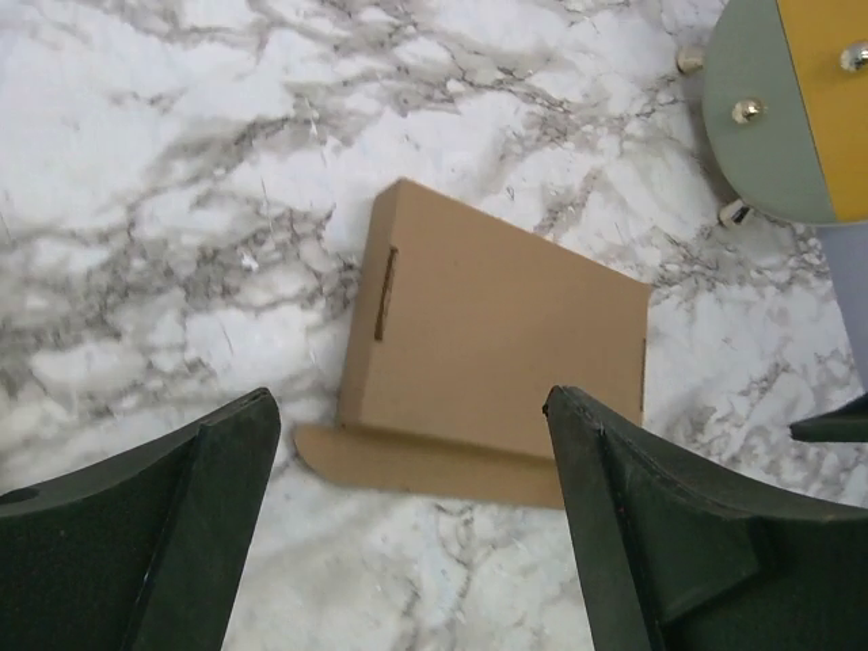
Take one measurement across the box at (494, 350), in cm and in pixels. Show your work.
Physical span ≈ 16.2 cm
Endpoints: (445, 494), (534, 234)
Span in pixels = √((534 − 445)² + (494 − 234)²) = 275 px
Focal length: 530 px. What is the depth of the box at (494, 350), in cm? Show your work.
Distance = focal length × physical span ÷ span in pixels = 530 × 16.2 ÷ 275 = 31.2 cm
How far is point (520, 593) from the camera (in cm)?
32.0
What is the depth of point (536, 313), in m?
0.316
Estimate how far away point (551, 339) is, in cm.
31.9
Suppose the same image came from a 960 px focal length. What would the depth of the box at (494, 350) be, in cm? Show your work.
Distance = focal length × physical span ÷ span in pixels = 960 × 16.2 ÷ 275 = 56.6 cm
